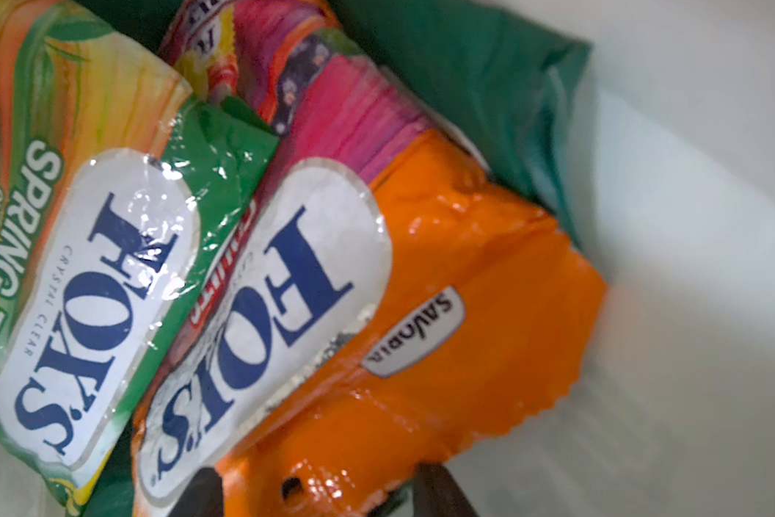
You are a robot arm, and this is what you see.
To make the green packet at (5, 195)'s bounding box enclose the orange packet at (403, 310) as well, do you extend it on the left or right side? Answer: right
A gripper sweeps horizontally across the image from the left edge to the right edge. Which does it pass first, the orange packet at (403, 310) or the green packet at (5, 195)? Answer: the green packet
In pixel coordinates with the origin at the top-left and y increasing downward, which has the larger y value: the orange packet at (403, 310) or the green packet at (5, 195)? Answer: the orange packet
